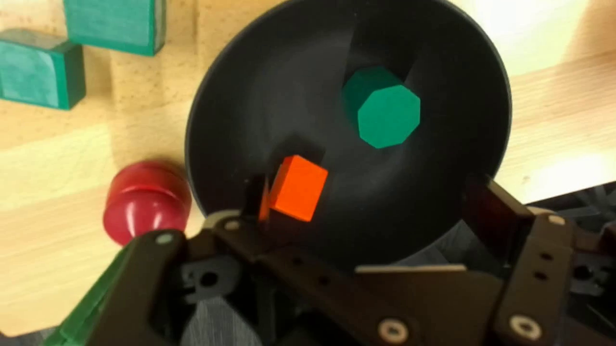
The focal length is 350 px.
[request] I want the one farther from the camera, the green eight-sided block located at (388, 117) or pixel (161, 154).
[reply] Pixel (161, 154)
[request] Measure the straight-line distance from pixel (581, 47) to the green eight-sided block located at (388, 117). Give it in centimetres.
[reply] Approx. 15.0 centimetres
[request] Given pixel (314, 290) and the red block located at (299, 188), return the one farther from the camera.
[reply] The red block located at (299, 188)
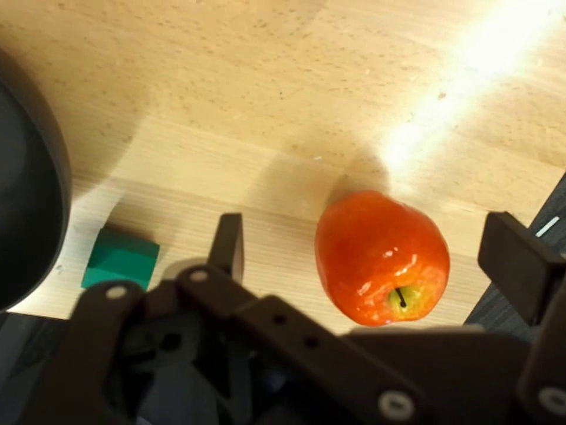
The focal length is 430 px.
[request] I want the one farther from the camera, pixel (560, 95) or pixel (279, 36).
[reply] Pixel (560, 95)
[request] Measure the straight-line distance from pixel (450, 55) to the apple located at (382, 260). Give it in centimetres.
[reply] Approx. 13.1 centimetres
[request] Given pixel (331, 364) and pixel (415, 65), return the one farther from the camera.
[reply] Pixel (415, 65)
